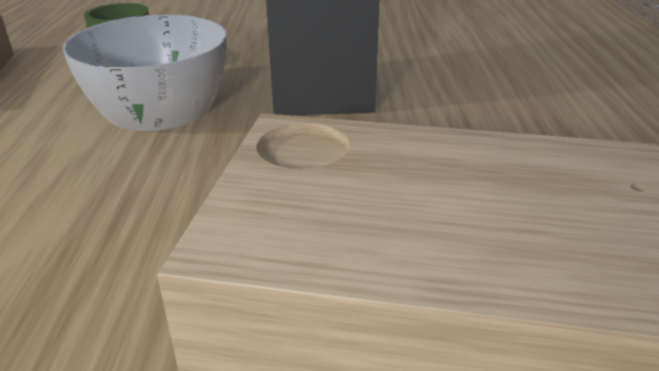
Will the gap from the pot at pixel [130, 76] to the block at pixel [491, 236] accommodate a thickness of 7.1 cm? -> Yes.
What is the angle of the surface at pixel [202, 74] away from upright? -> 11 degrees.
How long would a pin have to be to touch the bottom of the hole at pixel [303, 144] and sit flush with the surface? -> 0.6 cm.
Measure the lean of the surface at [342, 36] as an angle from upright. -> 0 degrees.
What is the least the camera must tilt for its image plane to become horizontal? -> 57 degrees.
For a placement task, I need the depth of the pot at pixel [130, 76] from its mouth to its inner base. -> 5.7 cm.
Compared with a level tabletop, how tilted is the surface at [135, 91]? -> 78 degrees.
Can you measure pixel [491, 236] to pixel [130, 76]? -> 29.2 cm.
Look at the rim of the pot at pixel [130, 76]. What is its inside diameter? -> 12.3 cm.
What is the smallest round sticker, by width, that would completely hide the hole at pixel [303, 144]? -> 4.9 cm.
